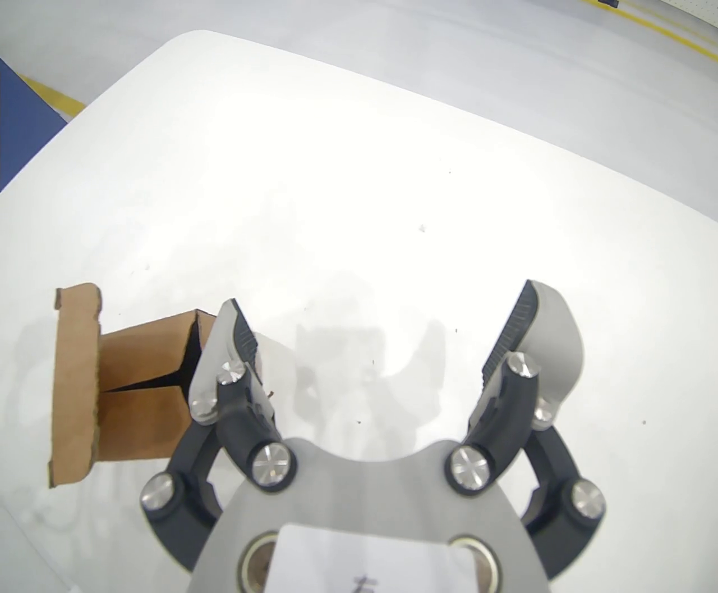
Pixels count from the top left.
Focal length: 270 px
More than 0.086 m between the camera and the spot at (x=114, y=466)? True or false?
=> True.
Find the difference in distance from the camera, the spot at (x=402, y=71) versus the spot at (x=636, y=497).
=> About 1.232 m.
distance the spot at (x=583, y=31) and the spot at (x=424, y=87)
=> About 1.182 m.
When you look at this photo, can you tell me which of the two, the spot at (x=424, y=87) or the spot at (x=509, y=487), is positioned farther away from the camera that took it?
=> The spot at (x=424, y=87).
